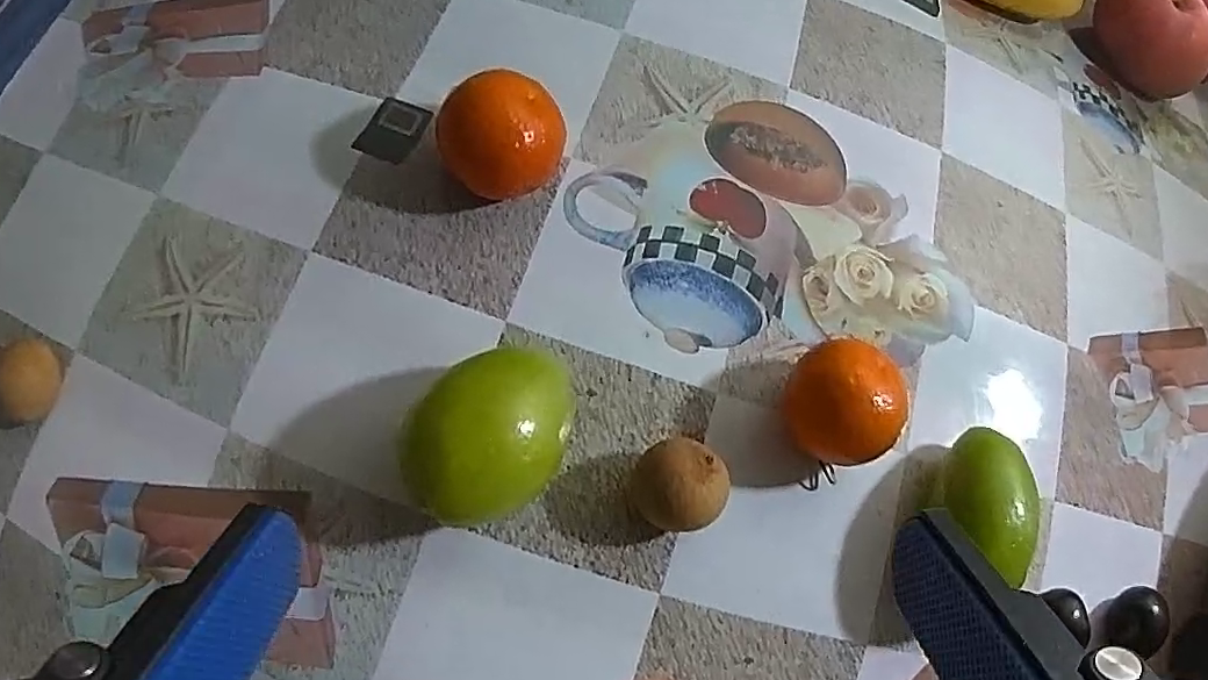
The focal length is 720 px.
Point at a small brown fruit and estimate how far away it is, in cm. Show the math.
Position in the image: (677, 486)
Edges: (640, 457), (719, 514)
Apparent span = √((719 - 640)² + (514 - 457)²) = 97 px
Real span ≈ 2.5 cm
Depth = focal length · real span / apparent span = 720 · 2.5 / 97 = 18.6 cm
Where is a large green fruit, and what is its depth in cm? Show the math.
Position in the image: (490, 428)
Edges: (401, 464), (573, 407)
Apparent span = √((573 - 401)² + (464 - 407)²) = 181 px
Real span ≈ 4.5 cm
Depth = focal length · real span / apparent span = 720 · 4.5 / 181 = 17.9 cm
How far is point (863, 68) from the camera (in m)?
0.261
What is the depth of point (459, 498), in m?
0.159
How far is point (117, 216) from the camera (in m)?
0.208
